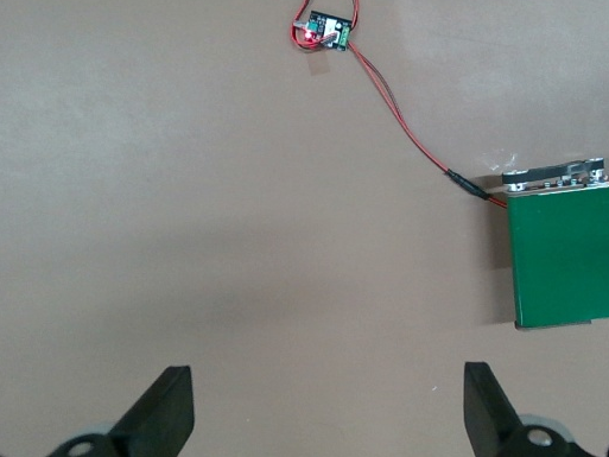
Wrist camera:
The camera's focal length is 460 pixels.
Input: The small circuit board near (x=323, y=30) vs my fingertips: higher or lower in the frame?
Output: higher
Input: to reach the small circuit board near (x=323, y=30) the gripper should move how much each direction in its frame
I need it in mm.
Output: left by 32, up by 226 and forward by 385
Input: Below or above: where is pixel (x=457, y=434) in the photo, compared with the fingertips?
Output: below
